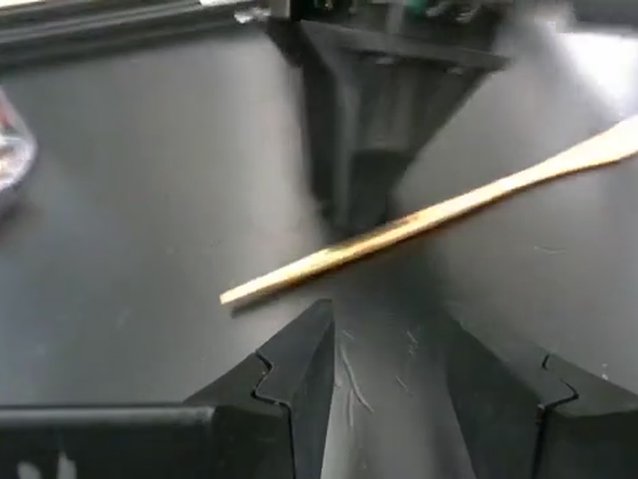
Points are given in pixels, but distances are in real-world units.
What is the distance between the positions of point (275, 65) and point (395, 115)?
0.150 metres

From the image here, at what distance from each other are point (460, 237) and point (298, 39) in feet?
0.320

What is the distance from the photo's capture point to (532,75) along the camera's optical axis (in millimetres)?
220

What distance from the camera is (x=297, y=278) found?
16.6 cm

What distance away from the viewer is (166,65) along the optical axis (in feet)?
0.942

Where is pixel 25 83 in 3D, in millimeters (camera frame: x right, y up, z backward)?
(-198, 106, -303)

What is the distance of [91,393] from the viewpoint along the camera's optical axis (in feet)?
0.499

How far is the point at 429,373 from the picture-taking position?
0.441ft

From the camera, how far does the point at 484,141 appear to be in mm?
195

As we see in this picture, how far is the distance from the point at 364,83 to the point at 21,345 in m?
0.159

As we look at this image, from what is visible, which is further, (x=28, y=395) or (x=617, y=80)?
(x=617, y=80)

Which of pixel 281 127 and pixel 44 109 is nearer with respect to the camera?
pixel 281 127

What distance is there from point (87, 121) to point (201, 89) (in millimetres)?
69

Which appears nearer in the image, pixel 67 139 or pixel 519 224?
pixel 519 224

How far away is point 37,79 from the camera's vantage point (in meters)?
0.304

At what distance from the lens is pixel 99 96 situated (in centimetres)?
27.6

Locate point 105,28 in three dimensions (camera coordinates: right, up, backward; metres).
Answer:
(-0.159, 0.157, -0.331)
